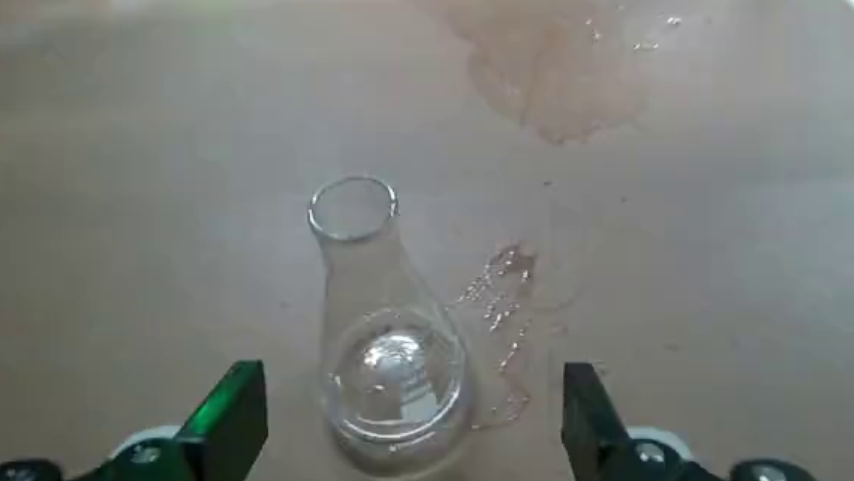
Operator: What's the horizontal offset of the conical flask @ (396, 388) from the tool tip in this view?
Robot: Just about 0.9 inches left.
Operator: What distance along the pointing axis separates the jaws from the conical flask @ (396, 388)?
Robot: Around 6.4 inches to go.
